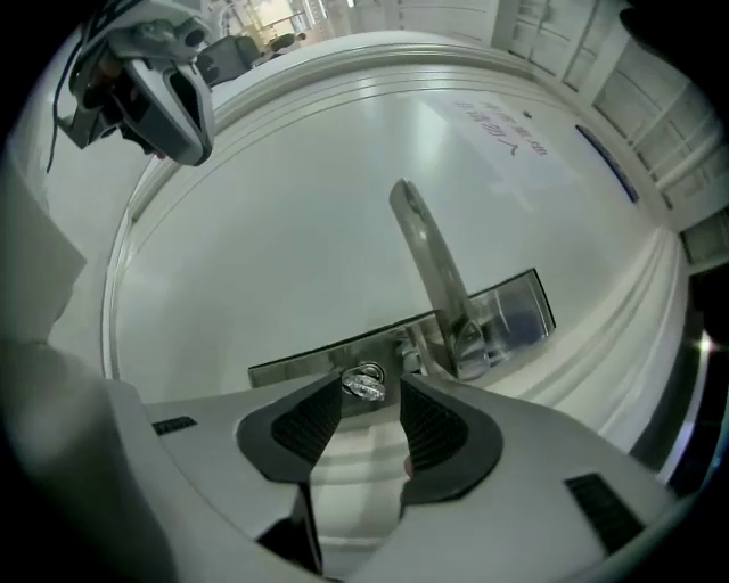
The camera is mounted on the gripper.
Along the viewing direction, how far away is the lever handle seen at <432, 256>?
9.3 cm
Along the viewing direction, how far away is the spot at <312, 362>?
15.0 cm
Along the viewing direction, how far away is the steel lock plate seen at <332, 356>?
14.9 cm
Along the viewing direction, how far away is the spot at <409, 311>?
15.3 cm
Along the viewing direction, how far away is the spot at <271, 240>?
19.2 cm
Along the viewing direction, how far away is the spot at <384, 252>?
16.9 cm
